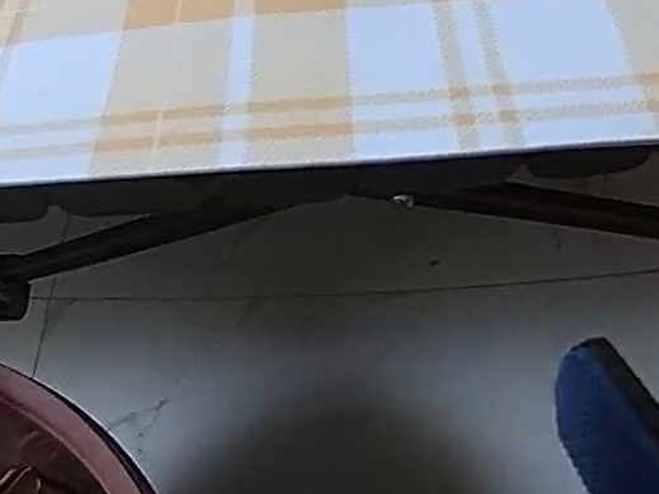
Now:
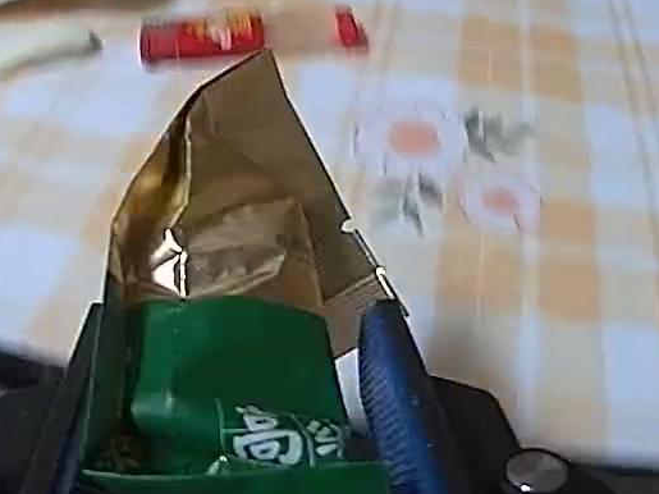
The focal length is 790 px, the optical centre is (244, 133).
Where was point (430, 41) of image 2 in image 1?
out of view
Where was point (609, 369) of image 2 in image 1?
[356, 54]
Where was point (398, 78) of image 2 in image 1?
out of view
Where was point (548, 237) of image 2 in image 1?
out of view
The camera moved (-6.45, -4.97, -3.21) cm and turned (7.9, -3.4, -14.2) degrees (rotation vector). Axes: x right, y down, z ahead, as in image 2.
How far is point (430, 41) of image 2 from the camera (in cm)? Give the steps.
Same point in image 1: out of view, so can't triangulate
Estimated depth ≈ 30.3 cm
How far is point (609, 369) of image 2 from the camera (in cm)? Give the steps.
Same point in image 1: (356, 54)
Lens distortion: too large to triangulate
Estimated depth ≈ 18.6 cm
